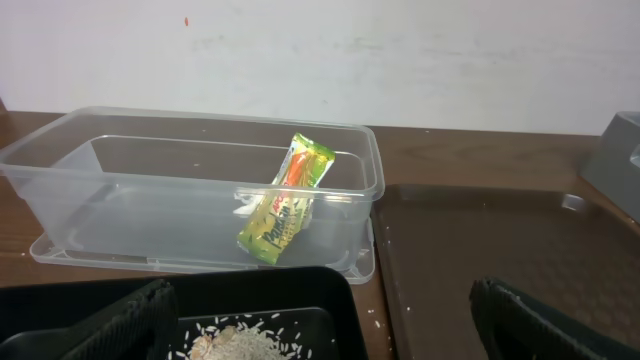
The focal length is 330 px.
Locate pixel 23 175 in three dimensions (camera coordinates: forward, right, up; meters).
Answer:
(0.253, -0.236, 0.004)

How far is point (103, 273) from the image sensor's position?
0.296 m

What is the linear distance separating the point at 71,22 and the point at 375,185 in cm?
55.6

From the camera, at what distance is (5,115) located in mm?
563

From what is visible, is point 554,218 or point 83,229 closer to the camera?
point 83,229

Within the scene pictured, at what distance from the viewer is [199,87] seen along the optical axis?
560 mm

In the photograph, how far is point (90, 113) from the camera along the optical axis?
0.350 metres

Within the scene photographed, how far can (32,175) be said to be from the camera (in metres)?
0.253

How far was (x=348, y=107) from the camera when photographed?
1.926 feet

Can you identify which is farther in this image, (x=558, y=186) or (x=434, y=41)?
(x=434, y=41)

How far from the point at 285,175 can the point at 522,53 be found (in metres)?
0.479

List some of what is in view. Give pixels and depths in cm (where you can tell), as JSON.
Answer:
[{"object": "wrapper", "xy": [285, 204], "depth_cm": 26.5}, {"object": "clear tub", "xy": [60, 171]}]

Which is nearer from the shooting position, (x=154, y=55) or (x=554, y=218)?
(x=554, y=218)

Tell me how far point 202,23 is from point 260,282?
43.3cm

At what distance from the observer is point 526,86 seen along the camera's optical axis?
0.574 meters

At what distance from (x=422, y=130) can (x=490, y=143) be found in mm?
120

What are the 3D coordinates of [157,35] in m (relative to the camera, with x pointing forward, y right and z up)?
(0.513, -0.263, 0.231)

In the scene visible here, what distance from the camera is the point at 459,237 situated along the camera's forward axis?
36.1 centimetres
